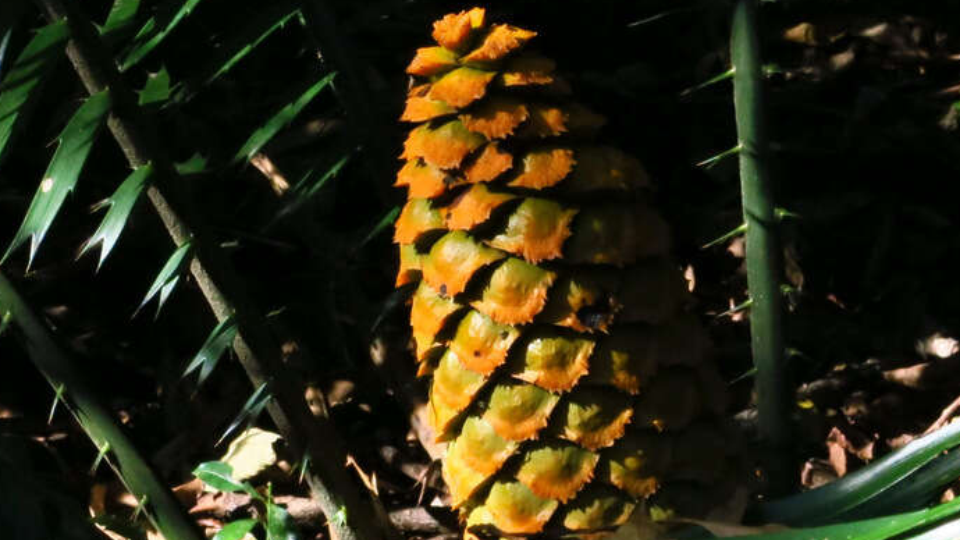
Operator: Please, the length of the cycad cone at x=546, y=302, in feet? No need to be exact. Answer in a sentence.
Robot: I'd put the cycad cone at x=546, y=302 at 1 ft.
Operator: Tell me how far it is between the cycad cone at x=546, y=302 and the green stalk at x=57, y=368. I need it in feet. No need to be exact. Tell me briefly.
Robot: 2 ft
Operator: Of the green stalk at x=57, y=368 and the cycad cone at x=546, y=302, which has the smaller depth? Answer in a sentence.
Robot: That's the cycad cone.
